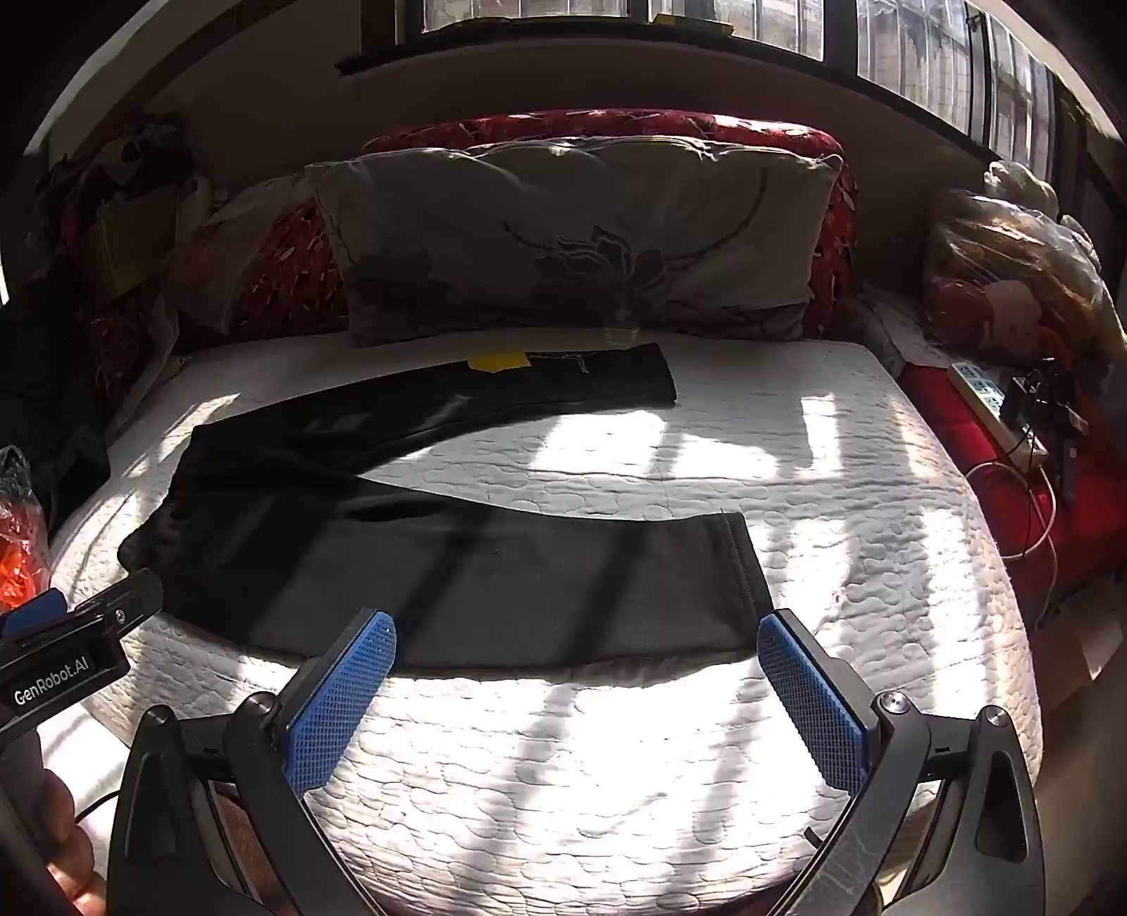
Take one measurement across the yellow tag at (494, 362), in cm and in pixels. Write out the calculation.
Physical size ≈ 6.3 cm
Edges: (470, 367), (526, 357)
Size in pixels = √((526 - 470)² + (367 - 357)²) = 57 px
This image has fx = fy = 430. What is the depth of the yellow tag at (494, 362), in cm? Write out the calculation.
Distance from the camera = focal length × physical size / size in pixels = 430 × 6.3 / 57 = 47.5 cm
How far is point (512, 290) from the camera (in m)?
0.51
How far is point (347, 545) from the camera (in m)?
0.29
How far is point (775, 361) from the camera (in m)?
0.50
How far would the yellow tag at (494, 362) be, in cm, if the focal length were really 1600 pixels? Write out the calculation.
Distance from the camera = focal length × physical size / size in pixels = 1600 × 6.3 / 57 = 176.8 cm
